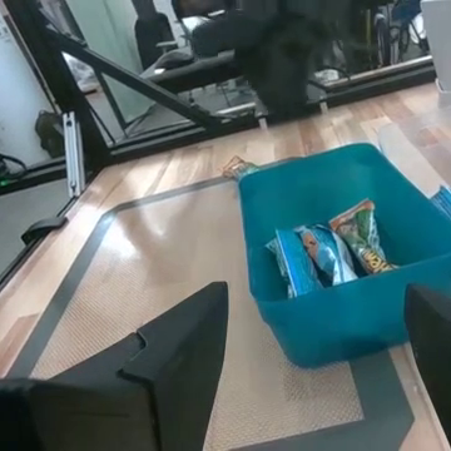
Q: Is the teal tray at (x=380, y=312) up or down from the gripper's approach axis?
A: Move the gripper down.
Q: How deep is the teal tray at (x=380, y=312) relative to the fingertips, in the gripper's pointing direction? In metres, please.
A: The teal tray at (x=380, y=312): 0.107 m.
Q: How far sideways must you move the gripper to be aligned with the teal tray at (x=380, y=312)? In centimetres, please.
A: It's 4.8 cm right.
